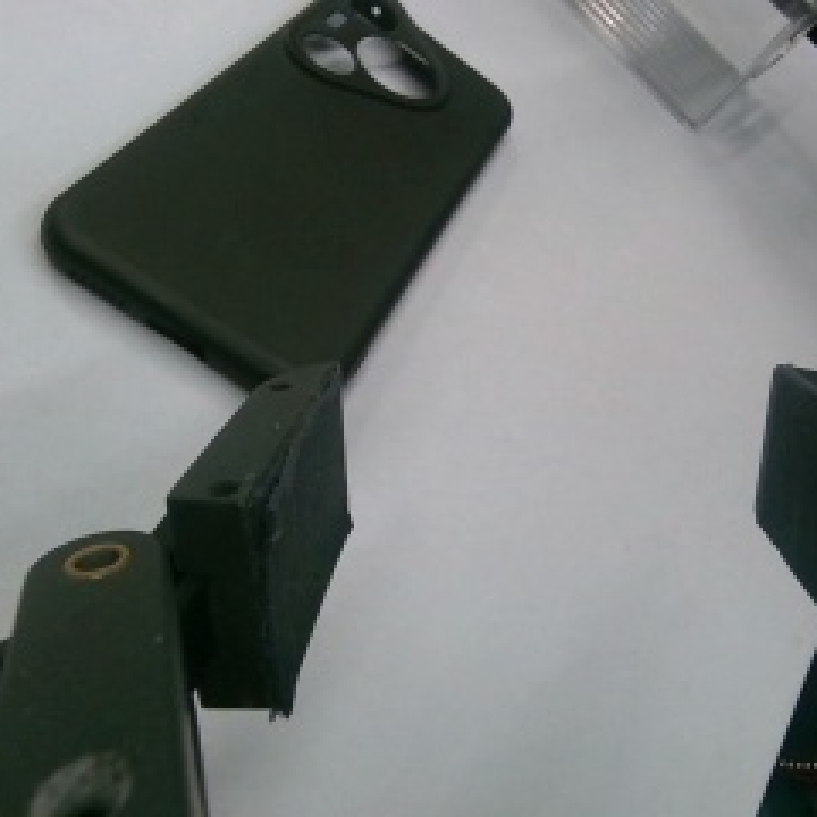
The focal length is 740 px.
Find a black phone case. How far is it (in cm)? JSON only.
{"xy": [253, 226], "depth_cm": 18.9}
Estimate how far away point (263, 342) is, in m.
0.175
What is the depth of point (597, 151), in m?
0.306
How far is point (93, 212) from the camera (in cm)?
16.8
